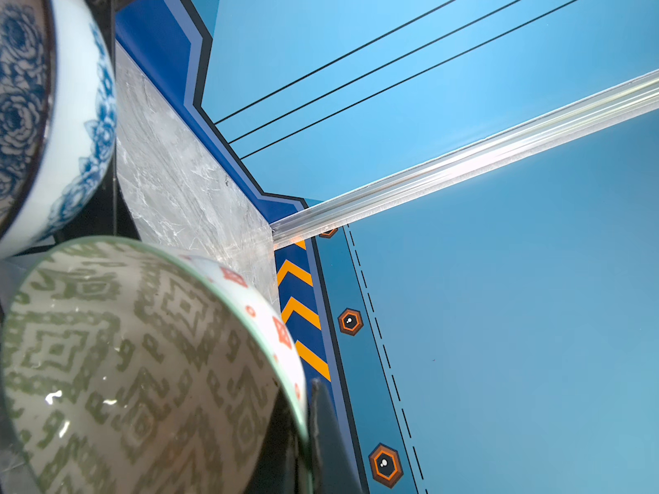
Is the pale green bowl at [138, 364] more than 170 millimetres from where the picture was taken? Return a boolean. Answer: False
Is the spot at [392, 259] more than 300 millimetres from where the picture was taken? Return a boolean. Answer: True
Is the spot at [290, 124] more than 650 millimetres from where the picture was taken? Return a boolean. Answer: False
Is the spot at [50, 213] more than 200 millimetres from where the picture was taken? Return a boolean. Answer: False
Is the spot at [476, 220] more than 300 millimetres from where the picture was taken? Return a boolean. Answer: True
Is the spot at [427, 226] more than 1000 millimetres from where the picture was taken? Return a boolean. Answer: False
